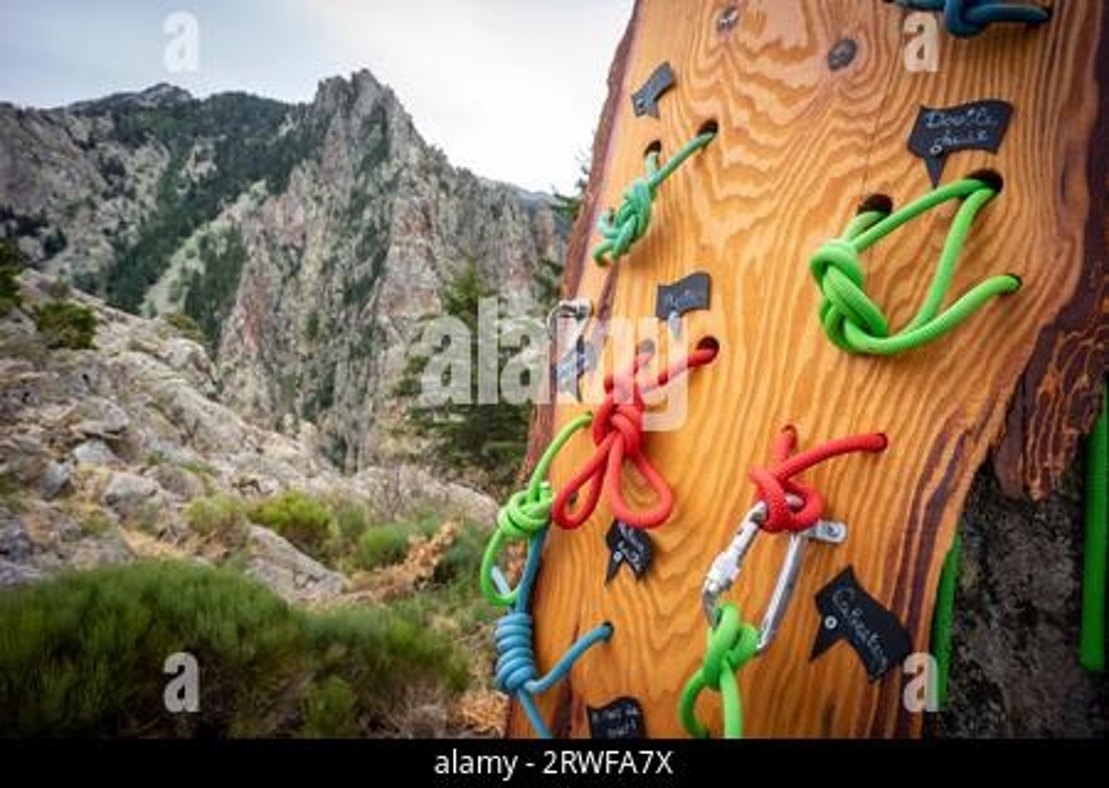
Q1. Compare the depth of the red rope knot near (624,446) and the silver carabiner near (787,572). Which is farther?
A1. the red rope knot

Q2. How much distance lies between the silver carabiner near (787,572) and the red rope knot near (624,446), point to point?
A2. 16.0 cm

